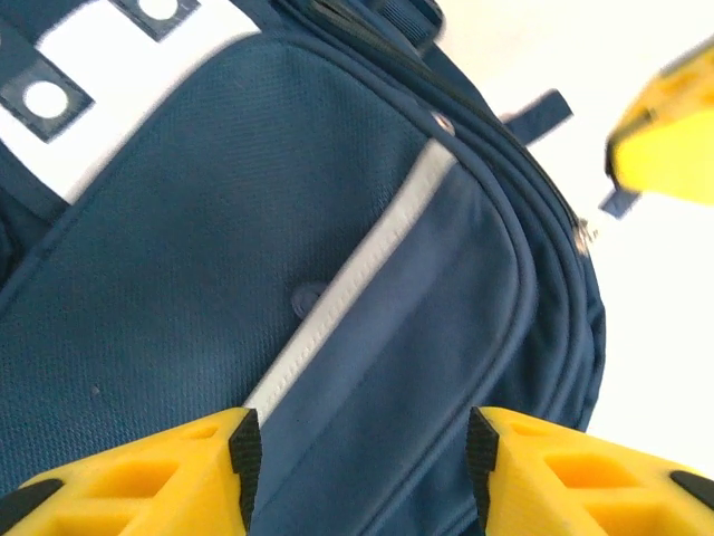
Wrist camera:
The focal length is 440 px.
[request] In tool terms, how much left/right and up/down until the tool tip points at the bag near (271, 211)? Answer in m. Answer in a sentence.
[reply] Shift it 0.034 meters to the left and 0.020 meters up.
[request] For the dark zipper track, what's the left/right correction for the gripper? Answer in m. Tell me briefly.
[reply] 0.003 meters to the left.
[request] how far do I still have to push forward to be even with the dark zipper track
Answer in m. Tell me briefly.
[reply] 0.131 meters forward.
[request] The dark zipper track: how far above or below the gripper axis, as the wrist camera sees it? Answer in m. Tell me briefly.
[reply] Just 0.083 meters up.
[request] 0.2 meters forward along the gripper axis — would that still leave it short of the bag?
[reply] No
